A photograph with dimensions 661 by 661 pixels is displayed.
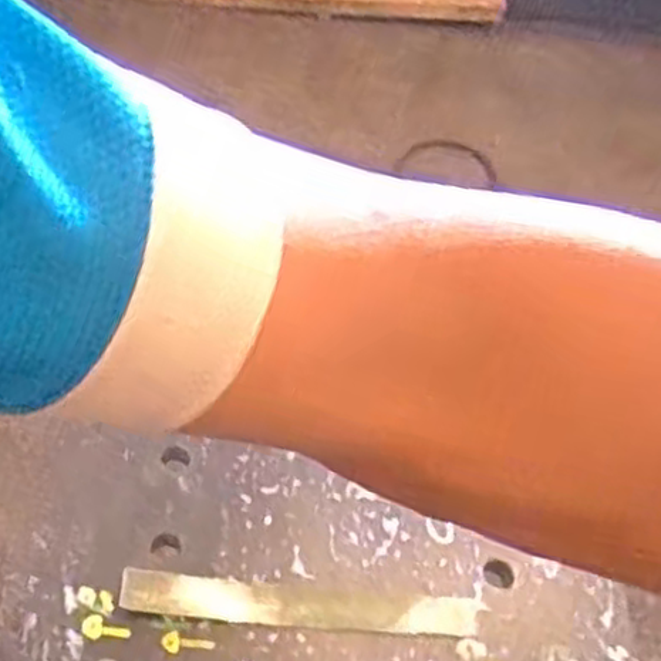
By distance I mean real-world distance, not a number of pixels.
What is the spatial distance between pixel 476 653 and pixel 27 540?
1.188ft

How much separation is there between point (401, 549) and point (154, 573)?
20.5cm

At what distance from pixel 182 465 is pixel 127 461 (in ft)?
0.157

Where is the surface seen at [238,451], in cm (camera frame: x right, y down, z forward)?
(-8.0, 10.4, 77.4)

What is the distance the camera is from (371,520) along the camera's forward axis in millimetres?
766

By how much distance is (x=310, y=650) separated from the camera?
691mm

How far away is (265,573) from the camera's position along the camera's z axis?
0.722 meters

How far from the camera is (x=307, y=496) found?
764 mm

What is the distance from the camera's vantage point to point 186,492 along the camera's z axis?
75.7 cm

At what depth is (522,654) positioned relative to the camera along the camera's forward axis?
719mm

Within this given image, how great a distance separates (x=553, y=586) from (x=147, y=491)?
34.3 centimetres

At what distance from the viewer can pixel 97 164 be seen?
16.0cm

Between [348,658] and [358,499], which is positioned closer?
[348,658]

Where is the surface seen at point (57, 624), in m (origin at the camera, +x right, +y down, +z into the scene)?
(-0.207, 0.224, 0.668)

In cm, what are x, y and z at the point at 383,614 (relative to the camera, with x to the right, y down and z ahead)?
(4.1, 22.6, 72.4)

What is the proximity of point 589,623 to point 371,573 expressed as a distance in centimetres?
17.7

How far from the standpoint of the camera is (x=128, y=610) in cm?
68.1

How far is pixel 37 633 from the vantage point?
0.665 m

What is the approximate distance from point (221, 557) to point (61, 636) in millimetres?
139
